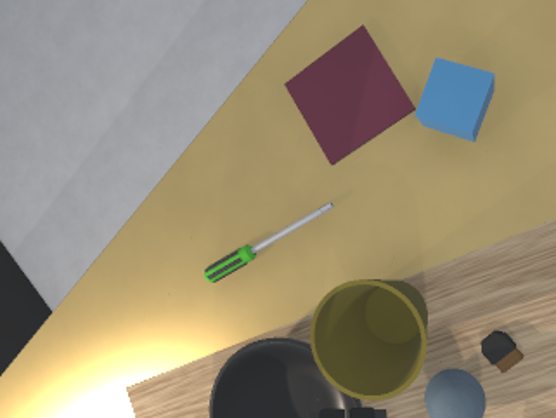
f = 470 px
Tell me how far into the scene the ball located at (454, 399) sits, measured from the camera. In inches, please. 11.7
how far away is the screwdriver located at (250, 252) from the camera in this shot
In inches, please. 15.8
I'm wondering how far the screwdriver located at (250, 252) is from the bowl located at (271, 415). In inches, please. 5.5
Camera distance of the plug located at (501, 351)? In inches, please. 12.2
